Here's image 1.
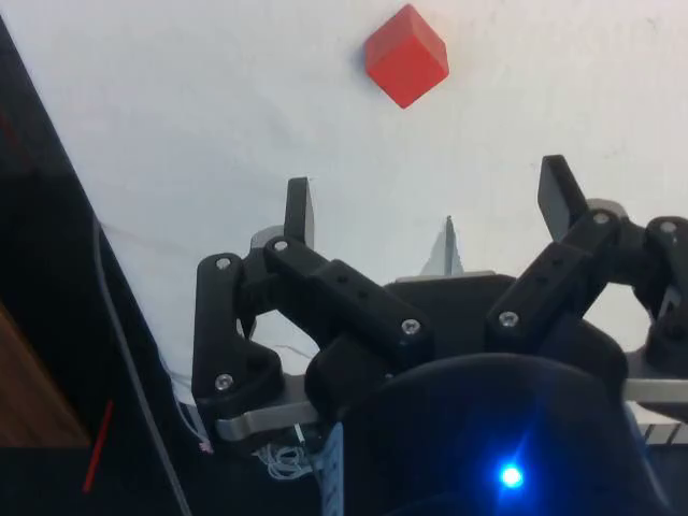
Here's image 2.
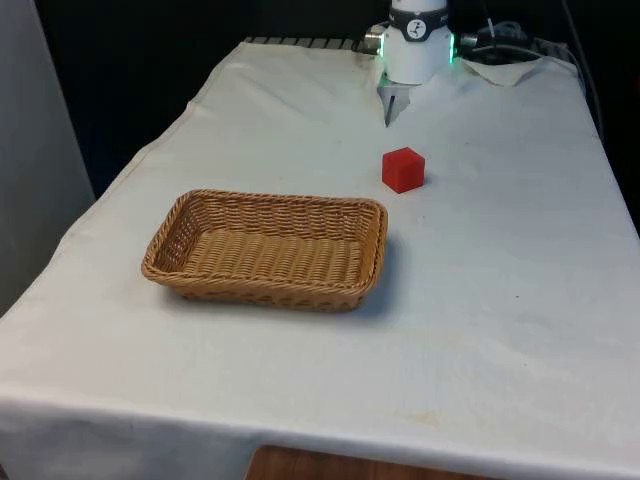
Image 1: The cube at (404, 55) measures 6.6 cm across.
